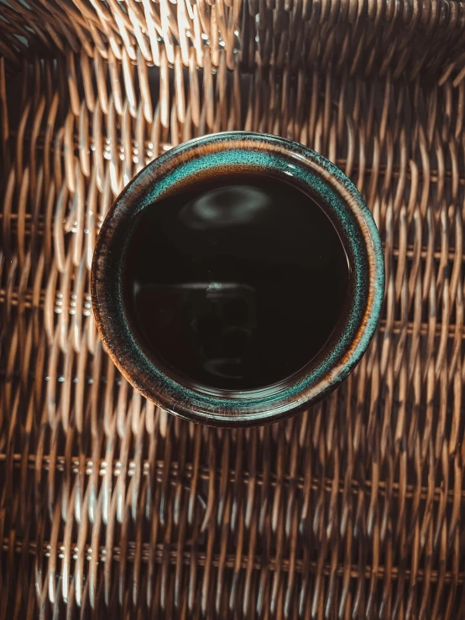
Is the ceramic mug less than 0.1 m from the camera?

no

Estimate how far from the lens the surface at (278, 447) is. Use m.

The depth is 0.261 m.

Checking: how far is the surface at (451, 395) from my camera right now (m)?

Close to 0.267 m.

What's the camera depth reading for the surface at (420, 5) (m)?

0.251 m, roughly.

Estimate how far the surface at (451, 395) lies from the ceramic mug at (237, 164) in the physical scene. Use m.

0.119 m or so.

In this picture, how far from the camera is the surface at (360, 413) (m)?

The camera is 0.263 m from the surface at (360, 413).

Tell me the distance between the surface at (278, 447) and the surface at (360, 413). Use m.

0.032 m or so.

